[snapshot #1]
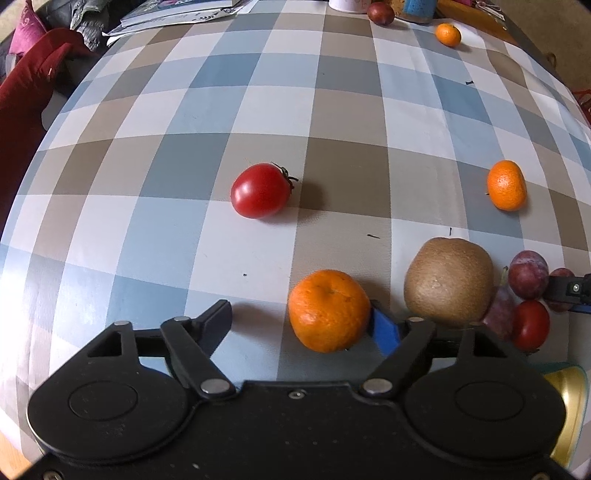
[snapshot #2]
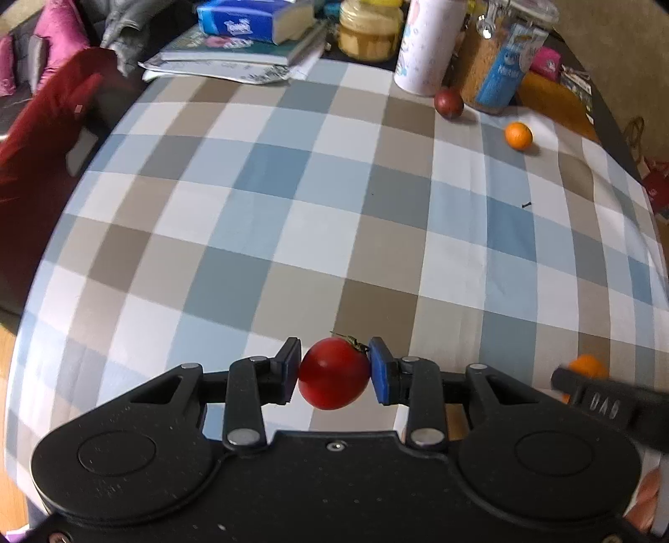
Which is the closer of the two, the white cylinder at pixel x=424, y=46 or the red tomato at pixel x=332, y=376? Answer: The red tomato
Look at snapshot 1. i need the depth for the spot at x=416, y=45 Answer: 10.6 in
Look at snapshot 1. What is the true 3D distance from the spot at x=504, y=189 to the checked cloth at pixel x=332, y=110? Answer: 6.2 in
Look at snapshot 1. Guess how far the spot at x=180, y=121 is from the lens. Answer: 8.6 in
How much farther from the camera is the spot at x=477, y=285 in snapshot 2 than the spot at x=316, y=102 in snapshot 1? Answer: 1.8 in
